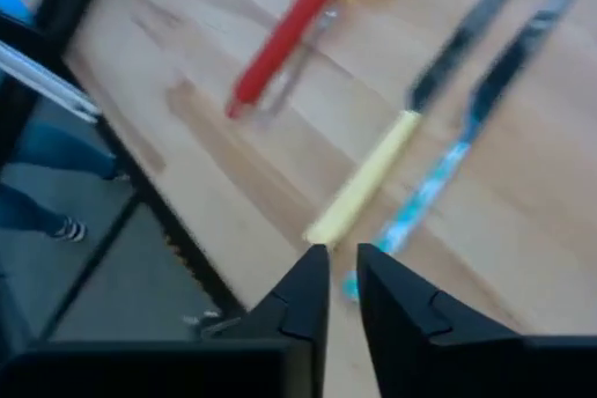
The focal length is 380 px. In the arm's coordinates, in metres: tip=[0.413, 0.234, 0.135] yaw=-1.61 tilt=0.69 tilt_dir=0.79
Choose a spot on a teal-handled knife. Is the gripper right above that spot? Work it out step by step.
Teal-handled knife: at (430, 194)
Spot straight below the gripper: (450, 246)
Gap right in the image ≈ -0.010 m
Gap up in the image ≈ 0.033 m
Image right, in the arm's axes = (cos(yaw), sin(yaw)) = (cos(-1.61), sin(-1.61)) = (-0.039, -0.999)
Image up, in the arm's axes = (-sin(yaw), cos(yaw)) = (0.999, -0.039)
Move = gap right × image right + gap up × image up = -0.010 × (-0.039, -0.999) + 0.033 × (0.999, -0.039) = (0.033, 0.009) m
Target = tip + move = (0.413, 0.234) + (0.033, 0.009) = (0.446, 0.243) m
Distance to move = √(0.033² + 0.009²) = 0.034 m
Lined up (within 0.02 m)? 0.034 ≥ 0.02, so no
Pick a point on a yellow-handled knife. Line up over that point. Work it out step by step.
Yellow-handled knife: at (367, 179)
Spot straight below the gripper: (450, 246)
Gap right in the image ≈ -0.051 m
Gap up in the image ≈ 0.044 m
Image right, in the arm's axes = (cos(yaw), sin(yaw)) = (cos(-1.61), sin(-1.61)) = (-0.039, -0.999)
Image up, in the arm's axes = (-sin(yaw), cos(yaw)) = (0.999, -0.039)
Move = gap right × image right + gap up × image up = -0.051 × (-0.039, -0.999) + 0.044 × (0.999, -0.039) = (0.046, 0.049) m
Target = tip + move = (0.413, 0.234) + (0.046, 0.049) = (0.459, 0.283) m
Distance to move = √(0.046² + 0.049²) = 0.067 m
Lined up to begin with (within 0.02 m)? 0.067 ≥ 0.02, so no
